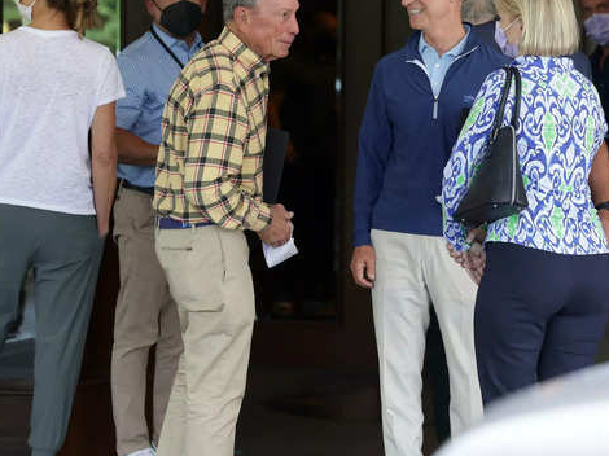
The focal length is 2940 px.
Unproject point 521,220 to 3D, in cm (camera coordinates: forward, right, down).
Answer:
(803, 59, -2)

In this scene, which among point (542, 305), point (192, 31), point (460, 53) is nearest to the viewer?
point (542, 305)

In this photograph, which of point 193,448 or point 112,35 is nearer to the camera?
point 193,448

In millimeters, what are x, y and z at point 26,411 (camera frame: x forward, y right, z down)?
(12877, -1218, 803)

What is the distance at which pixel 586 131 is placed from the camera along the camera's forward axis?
27.0 feet

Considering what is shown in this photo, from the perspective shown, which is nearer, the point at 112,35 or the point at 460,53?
the point at 460,53

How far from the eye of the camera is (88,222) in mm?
10469

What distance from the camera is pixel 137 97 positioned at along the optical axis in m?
11.5

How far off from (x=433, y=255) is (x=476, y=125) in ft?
4.14

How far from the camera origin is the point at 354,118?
17750 mm

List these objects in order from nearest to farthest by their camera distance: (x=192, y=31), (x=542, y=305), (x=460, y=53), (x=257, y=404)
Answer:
(x=542, y=305)
(x=460, y=53)
(x=192, y=31)
(x=257, y=404)

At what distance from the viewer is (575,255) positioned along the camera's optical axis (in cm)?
803

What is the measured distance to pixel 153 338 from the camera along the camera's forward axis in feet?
38.1

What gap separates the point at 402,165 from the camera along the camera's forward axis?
9490mm

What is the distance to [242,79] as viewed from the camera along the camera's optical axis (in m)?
8.78

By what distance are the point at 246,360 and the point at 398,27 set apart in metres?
8.47

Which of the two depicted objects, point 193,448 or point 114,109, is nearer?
point 193,448

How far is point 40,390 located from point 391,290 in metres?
1.63

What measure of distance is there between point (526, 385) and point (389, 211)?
1.55 meters

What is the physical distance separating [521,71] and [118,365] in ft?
12.5

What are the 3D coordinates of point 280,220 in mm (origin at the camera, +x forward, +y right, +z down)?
(9017, -74, -22)

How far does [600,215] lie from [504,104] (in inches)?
62.5

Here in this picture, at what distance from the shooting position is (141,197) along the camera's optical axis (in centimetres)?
1155
